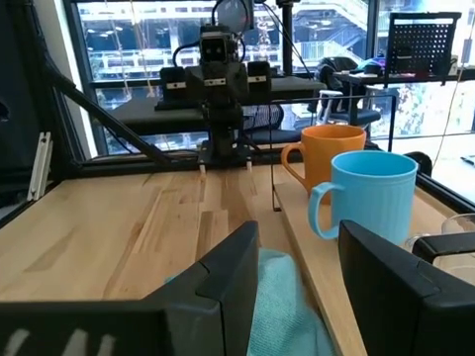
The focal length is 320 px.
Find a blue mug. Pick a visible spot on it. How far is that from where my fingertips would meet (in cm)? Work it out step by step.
Where the fingertips would meet: pixel (303, 232), depth ≈ 10.9 cm
Blue mug: pixel (372, 184), depth ≈ 29.6 cm
Forward = object depth − fingertip depth = 29.6 − 10.9 = 18.7 cm
Right of the fingertips ≈ 8.2 cm
Down from the fingertips ≈ -1.2 cm
Total distance = √(forward² + right² + down²) = √(18.7² + 8.2² + (-1.2)²) = 20.5 cm
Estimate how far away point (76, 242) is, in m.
0.466
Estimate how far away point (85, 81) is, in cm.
348.2
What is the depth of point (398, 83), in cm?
249.8
